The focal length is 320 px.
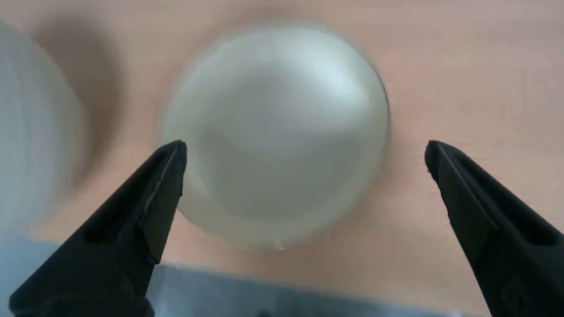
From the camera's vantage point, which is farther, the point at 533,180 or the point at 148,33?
the point at 148,33

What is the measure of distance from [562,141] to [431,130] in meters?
0.072

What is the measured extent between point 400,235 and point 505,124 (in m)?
0.099

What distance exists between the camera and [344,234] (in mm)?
196

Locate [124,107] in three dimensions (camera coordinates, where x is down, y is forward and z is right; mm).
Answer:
(-44, 279, -136)

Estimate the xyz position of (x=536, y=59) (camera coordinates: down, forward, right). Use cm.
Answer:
(-6.6, 21.2, 17.1)

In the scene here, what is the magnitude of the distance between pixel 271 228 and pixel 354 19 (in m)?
0.180

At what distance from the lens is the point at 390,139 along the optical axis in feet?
0.699

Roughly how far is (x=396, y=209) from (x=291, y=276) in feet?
0.250

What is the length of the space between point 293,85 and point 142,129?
0.129 metres

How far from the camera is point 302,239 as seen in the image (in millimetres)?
201

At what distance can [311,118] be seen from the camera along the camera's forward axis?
229 mm

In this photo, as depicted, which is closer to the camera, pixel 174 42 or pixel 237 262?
pixel 237 262

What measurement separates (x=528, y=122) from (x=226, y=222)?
0.203 meters

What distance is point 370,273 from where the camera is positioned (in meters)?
0.185

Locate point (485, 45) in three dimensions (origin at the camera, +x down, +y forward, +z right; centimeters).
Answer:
(-8.1, 22.5, 14.5)

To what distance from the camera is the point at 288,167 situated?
0.729ft

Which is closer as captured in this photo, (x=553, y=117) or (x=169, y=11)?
(x=553, y=117)

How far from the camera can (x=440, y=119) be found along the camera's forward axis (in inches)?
8.29

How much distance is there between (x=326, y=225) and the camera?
0.659ft

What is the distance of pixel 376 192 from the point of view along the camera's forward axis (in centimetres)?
20.2
